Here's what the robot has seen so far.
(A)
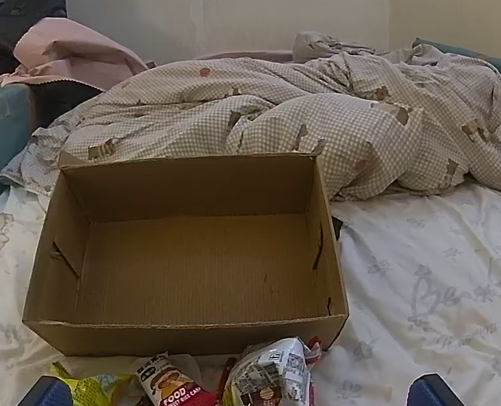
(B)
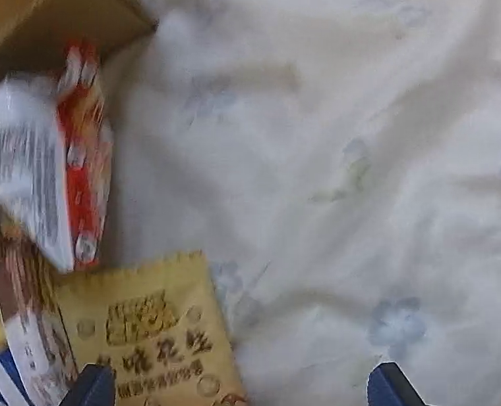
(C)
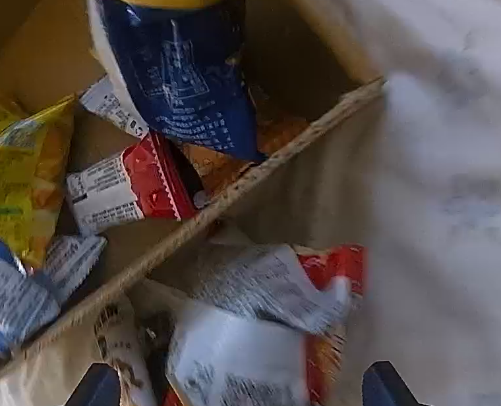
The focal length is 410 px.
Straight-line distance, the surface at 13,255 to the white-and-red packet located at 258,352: 16.4 cm.
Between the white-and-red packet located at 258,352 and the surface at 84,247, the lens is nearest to the white-and-red packet located at 258,352.
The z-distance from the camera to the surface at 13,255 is 19.5 cm.
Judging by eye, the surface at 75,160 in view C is 22.5 cm from the camera.
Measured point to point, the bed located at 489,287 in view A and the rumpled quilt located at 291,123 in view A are 39.4 cm apart.
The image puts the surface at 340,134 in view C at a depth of 16.4 cm.
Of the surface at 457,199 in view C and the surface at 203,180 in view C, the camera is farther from the surface at 203,180 in view C.
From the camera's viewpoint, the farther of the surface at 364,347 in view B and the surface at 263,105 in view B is the surface at 263,105 in view B.
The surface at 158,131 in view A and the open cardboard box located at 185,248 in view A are 39.6 cm apart.
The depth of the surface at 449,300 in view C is 13.0 cm.
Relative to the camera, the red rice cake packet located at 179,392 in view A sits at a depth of 28.8 cm.
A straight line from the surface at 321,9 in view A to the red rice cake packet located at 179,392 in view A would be 184.2 cm long.
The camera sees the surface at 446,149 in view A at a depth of 65.1 cm.
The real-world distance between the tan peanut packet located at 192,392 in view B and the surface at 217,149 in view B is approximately 9.2 cm.
